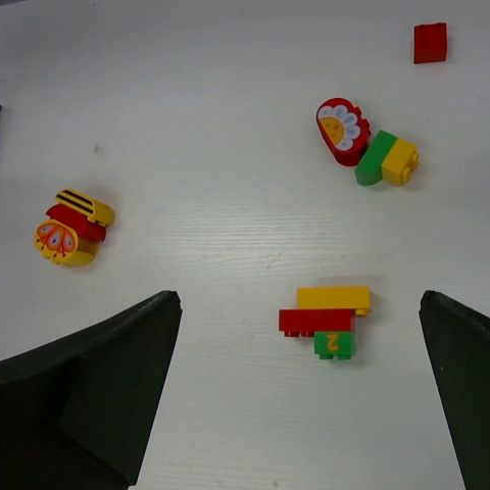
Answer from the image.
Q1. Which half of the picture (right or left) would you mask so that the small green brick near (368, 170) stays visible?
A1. Left

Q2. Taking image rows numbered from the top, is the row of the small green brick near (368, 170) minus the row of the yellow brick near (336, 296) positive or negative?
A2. Negative

